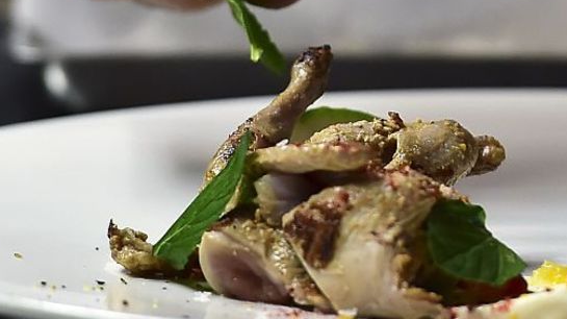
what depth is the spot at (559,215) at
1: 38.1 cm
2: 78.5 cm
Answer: 2
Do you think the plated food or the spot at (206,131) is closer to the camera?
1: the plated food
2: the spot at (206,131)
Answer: 1
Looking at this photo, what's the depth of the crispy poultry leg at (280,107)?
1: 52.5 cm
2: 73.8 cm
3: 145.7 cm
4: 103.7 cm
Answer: 2
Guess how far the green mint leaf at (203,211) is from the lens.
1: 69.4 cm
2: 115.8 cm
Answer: 1
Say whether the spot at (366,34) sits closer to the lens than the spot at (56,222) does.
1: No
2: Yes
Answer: 1
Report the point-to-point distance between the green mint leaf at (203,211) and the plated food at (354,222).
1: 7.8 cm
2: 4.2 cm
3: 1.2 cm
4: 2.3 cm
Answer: 2
